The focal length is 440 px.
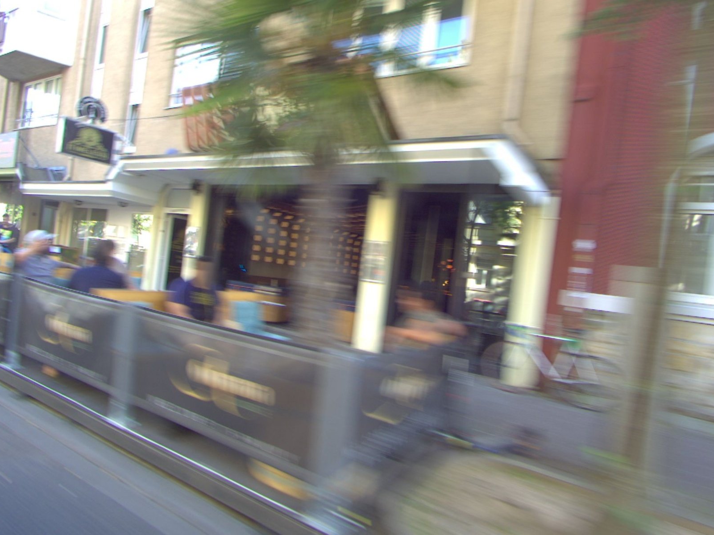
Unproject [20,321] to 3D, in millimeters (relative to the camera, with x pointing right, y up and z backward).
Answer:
(-3279, -511, -4318)

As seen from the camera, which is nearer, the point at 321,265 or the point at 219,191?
the point at 321,265

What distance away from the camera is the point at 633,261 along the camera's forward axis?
5.70 meters

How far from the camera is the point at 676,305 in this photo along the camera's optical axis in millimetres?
2274

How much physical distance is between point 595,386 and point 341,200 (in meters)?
4.55

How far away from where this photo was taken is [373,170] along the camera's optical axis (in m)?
3.32

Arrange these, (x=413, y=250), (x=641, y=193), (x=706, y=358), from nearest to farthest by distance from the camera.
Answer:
1. (x=706, y=358)
2. (x=641, y=193)
3. (x=413, y=250)

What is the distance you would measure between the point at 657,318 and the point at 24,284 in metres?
5.18

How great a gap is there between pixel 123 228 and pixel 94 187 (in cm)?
178

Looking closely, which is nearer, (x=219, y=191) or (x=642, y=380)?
(x=642, y=380)

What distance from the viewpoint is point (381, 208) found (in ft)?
25.5

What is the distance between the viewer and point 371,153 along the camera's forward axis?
8.73ft

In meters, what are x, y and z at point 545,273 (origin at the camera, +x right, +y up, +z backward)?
(2.68, -0.08, -6.23)

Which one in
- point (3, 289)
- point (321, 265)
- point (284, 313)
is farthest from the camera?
point (284, 313)

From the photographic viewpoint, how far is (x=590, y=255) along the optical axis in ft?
19.6

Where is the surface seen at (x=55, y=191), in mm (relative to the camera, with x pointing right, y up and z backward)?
(-7873, 1902, -11623)

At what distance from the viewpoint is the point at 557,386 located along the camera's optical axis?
19.5 ft

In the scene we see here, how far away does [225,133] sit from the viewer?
9.54 ft

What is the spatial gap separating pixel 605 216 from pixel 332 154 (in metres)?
4.59

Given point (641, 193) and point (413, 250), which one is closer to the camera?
point (641, 193)

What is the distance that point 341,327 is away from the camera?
2938 millimetres

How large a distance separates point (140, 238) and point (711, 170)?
15.0 m

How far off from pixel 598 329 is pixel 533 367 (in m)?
0.98
